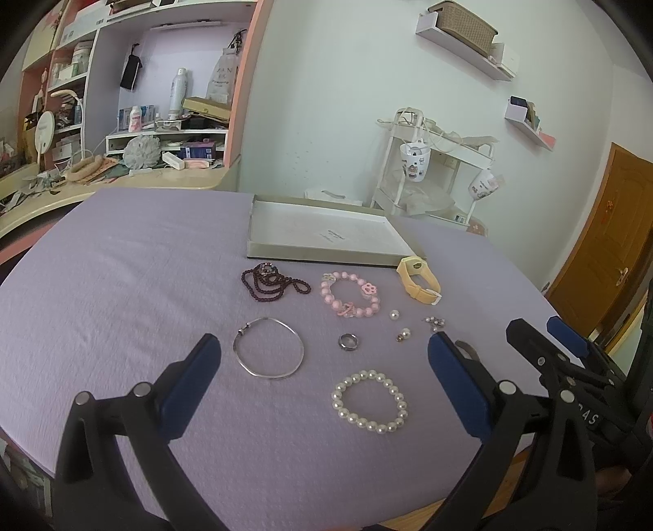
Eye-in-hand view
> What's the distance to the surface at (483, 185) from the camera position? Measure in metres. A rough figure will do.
0.75 metres
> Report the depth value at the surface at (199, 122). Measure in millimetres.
610 millimetres
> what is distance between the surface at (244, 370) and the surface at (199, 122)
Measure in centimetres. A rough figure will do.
74 centimetres
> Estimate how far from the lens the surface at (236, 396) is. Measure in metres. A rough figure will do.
0.18 metres
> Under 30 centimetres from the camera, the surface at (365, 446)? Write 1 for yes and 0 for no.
1
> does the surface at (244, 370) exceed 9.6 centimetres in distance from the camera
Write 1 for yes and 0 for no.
1
